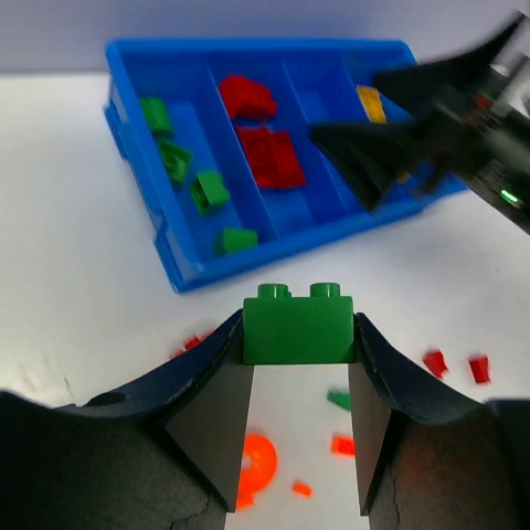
Question: If paint floods the photo upward from the bottom, does the green brick @ (289, 330) stay clear of it longer than the red lego @ (247, 98)?
Answer: No.

Question: Would it be accurate to say the green brick @ (289, 330) is farther from the camera than the red lego @ (247, 98)?
Answer: No.

Question: Moving straight at a fixed speed, which of the red lego @ (247, 98) or the green brick @ (289, 330) would take the camera more seconds to touch?
Answer: The red lego.

